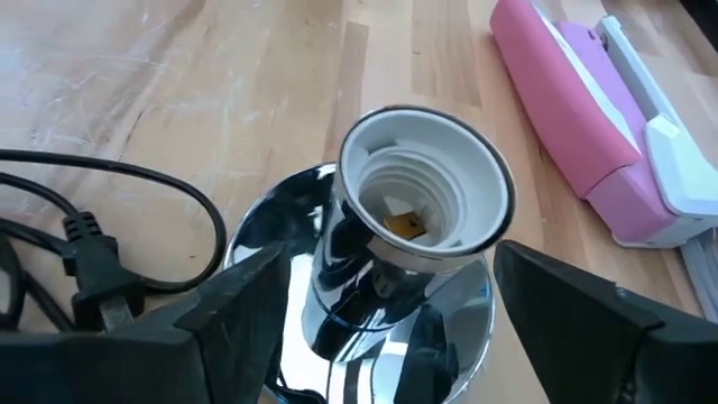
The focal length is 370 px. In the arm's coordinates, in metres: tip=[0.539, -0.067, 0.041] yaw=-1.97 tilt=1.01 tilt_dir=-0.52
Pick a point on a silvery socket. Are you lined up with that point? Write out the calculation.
Silvery socket: pixel (421, 225)
Spot straight below the gripper: (393, 263)
Offset right in the image: about 0.004 m
Offset up in the image: about 0.005 m
Image right, in the arm's axes = (cos(yaw), sin(yaw)) = (cos(-1.97), sin(-1.97)) = (-0.389, -0.921)
Image up, in the arm's axes = (-sin(yaw), cos(yaw)) = (0.921, -0.389)
Move = offset right * image right + offset up * image up = 0.004 * (-0.389, -0.921) + 0.005 * (0.921, -0.389) = (0.003, -0.006) m
New position = tip + move = (0.539, -0.067) + (0.003, -0.006) = (0.542, -0.073) m
Distance to move = sqrt(0.003^2 + (-0.006)^2) = 0.007 m
Lined up (within 0.02 m)? 0.007 < 0.02, so yes
